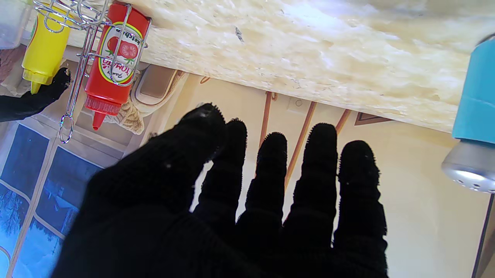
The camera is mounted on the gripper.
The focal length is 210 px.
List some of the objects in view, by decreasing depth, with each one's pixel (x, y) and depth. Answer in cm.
1. yellow mustard bottle: [43, 57]; 35.7 cm
2. red ketchup bottle: [104, 97]; 26.0 cm
3. clear plastic container: [14, 14]; 14.0 cm

